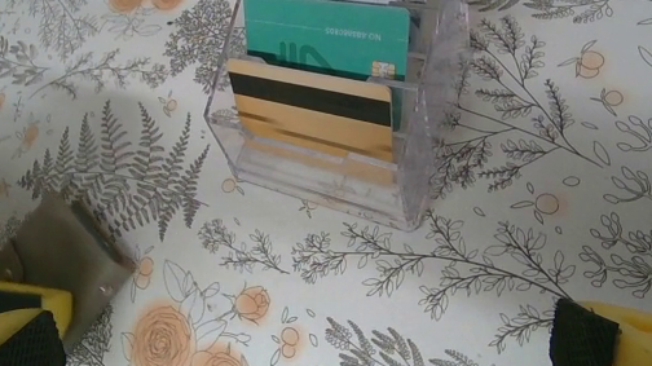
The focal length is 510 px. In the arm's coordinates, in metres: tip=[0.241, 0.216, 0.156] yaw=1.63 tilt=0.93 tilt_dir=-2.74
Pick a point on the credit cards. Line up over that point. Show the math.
Credit cards: pixel (327, 45)
Spot straight below the gripper: (442, 345)
Error right in the image ≈ -0.028 m
Error up in the image ≈ 0.127 m
Image right, in the arm's axes = (cos(yaw), sin(yaw)) = (cos(1.63), sin(1.63)) = (-0.059, 0.998)
Image up, in the arm's axes = (-sin(yaw), cos(yaw)) = (-0.998, -0.059)
Move = error right · image right + error up · image up = -0.028 · (-0.059, 0.998) + 0.127 · (-0.998, -0.059) = (-0.125, -0.035) m
Target = tip + move = (0.241, 0.216) + (-0.125, -0.035) = (0.116, 0.181) m
Distance to move = √((-0.125)² + (-0.035)²) = 0.130 m
Lined up already (within 0.02 m)? 0.130 ≥ 0.02, so no
